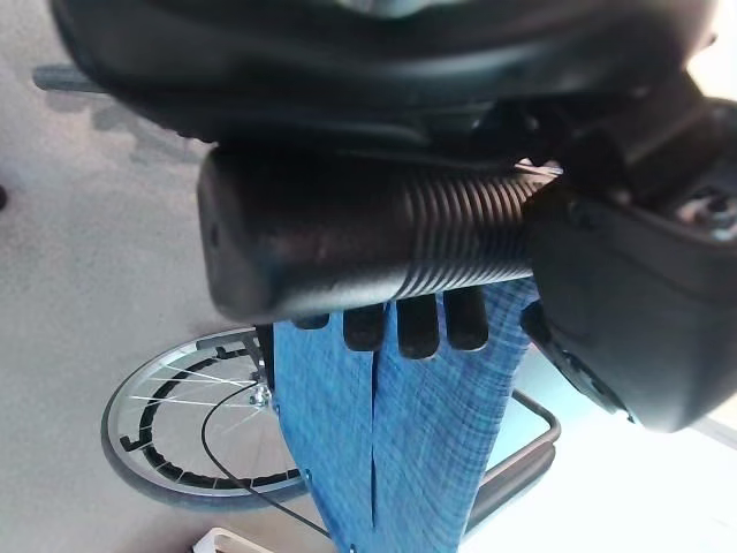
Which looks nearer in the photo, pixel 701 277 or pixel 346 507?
pixel 701 277

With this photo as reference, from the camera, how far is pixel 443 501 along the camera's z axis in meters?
0.213

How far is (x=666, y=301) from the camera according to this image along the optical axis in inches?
2.03

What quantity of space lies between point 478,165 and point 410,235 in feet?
0.085

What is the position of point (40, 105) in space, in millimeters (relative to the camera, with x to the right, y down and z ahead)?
(-533, -282, 530)

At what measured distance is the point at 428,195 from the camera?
6.4 centimetres

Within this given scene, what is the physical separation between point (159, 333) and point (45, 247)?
9.92 inches

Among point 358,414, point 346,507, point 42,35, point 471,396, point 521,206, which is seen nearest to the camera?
point 521,206

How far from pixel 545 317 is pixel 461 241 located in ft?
0.087

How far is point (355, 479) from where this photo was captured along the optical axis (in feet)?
1.076

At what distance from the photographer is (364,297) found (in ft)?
0.202

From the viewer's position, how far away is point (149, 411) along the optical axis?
0.602 metres

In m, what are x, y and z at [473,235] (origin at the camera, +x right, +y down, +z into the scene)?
(0.018, -0.011, 0.071)

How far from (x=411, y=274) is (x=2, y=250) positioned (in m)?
0.807

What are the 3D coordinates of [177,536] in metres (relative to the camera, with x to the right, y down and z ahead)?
(-0.564, 0.675, 0.942)

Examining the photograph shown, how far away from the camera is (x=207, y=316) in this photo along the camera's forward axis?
0.809m

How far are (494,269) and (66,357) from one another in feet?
2.883

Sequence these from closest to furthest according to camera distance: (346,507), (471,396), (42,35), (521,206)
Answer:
(521,206) < (471,396) < (346,507) < (42,35)

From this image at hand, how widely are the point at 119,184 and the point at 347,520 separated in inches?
26.27

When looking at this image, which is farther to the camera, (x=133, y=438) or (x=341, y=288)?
(x=133, y=438)

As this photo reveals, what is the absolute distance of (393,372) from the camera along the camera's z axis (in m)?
0.238

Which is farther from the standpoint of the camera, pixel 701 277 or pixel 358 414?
pixel 358 414

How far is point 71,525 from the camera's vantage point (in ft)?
2.486
